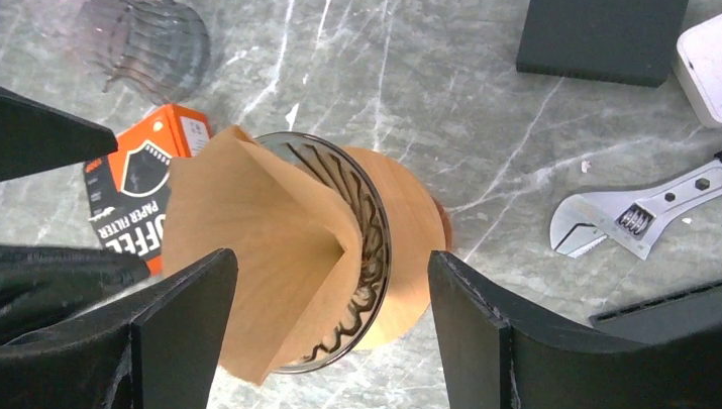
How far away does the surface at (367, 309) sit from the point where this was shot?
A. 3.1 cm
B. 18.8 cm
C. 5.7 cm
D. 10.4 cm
B.

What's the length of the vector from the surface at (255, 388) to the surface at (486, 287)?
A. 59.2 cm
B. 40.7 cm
B.

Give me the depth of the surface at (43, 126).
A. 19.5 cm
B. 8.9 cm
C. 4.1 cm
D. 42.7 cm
A.

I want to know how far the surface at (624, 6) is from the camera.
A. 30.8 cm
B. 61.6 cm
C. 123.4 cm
A.

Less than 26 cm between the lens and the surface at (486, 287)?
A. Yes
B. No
A.

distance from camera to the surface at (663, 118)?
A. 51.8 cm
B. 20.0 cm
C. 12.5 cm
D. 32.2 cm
D.

